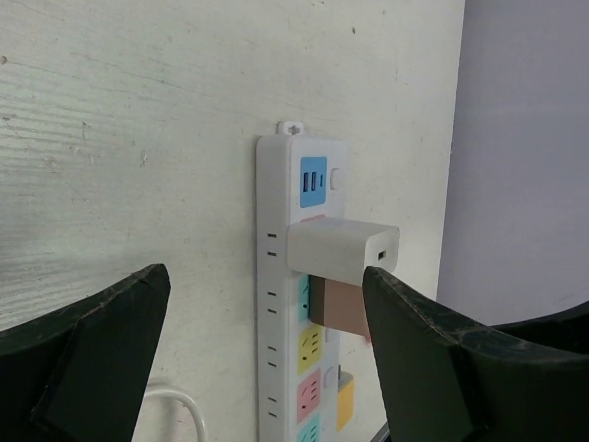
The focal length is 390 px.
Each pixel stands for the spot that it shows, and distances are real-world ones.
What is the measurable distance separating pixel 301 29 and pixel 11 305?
0.258 m

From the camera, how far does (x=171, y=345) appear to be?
0.225 metres

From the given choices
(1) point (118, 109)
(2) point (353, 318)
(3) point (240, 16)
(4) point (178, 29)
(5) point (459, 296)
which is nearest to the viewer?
(1) point (118, 109)

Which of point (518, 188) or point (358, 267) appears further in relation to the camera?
point (518, 188)

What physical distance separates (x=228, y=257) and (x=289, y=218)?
0.156 ft

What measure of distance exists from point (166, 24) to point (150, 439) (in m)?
0.228

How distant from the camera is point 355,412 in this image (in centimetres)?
46.7

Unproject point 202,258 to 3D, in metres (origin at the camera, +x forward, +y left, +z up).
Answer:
(0.238, 0.056, -0.023)

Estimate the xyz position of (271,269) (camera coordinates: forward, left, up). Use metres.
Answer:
(0.269, 0.016, -0.033)

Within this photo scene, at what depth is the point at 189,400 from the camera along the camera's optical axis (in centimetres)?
21.9

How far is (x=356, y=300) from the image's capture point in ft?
0.869

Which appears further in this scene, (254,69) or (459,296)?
(459,296)

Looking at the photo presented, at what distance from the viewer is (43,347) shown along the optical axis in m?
0.071

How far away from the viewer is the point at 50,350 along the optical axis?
0.072m

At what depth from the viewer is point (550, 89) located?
0.646 m

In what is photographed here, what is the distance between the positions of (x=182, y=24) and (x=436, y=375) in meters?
0.208

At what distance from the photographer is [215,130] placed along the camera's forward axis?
0.774 ft

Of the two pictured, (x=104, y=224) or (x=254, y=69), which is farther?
(x=254, y=69)

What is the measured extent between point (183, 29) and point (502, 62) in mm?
646

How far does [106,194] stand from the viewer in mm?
183

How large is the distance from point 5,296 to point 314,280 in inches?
7.25

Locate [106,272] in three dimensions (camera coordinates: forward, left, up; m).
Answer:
(0.186, 0.092, -0.025)

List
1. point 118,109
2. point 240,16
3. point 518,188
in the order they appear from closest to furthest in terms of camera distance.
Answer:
1. point 118,109
2. point 240,16
3. point 518,188
